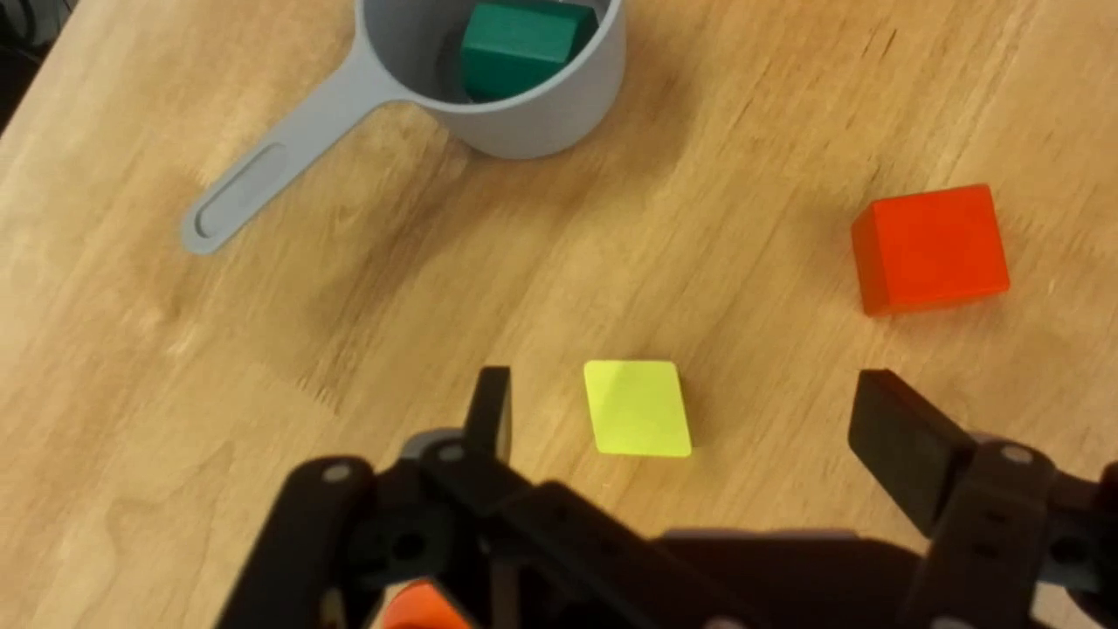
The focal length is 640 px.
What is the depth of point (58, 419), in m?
0.276
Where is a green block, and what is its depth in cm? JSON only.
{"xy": [526, 38], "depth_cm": 20.8}
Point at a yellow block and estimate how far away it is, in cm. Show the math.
Position in the image: (638, 416)
Edge pixels: (590, 408), (684, 408)
Size in the image = 684 - 590 = 94 px
Actual size ≈ 2.8 cm
Distance = focal length × actual size / size in the image = 640 × 2.8 / 94 = 19.1 cm
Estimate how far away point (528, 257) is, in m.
0.242
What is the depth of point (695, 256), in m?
0.230
